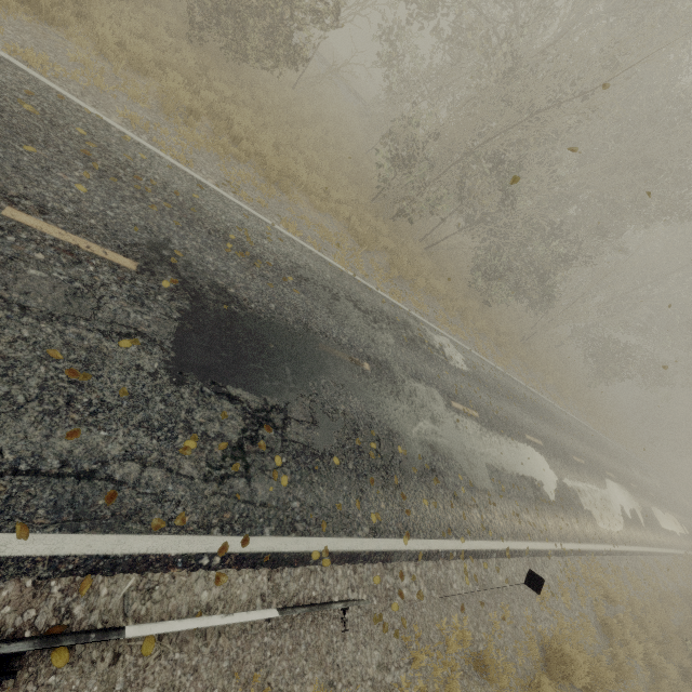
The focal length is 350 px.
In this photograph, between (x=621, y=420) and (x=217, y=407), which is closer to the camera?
(x=217, y=407)

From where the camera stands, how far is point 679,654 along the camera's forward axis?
37.7ft

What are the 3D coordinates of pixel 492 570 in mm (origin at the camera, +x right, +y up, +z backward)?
(3209, -4914, -7578)

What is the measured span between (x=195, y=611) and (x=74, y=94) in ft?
29.3

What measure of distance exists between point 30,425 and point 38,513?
0.84 metres

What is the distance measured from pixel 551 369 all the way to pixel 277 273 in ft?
72.5

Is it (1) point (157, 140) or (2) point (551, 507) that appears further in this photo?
(2) point (551, 507)

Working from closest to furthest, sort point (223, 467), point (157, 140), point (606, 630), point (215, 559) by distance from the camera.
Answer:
point (215, 559)
point (223, 467)
point (157, 140)
point (606, 630)

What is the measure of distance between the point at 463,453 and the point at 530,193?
13711 millimetres

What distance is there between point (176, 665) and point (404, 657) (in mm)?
3360

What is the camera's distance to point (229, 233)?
729 cm

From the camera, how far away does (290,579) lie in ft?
14.8

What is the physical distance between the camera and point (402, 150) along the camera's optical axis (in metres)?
15.6

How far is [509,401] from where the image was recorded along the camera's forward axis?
14.0m

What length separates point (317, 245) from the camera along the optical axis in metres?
10.3

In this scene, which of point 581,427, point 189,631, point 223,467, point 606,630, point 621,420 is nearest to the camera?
point 189,631

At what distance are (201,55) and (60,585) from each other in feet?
46.0

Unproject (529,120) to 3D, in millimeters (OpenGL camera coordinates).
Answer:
(6807, 8374, -12852)

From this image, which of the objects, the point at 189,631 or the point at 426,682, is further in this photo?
the point at 426,682

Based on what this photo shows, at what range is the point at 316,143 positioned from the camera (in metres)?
14.9

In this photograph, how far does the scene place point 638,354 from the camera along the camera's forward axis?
25422 millimetres

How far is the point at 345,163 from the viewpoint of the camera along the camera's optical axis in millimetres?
16562

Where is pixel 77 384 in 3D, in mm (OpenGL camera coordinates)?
(-2991, -427, -3852)
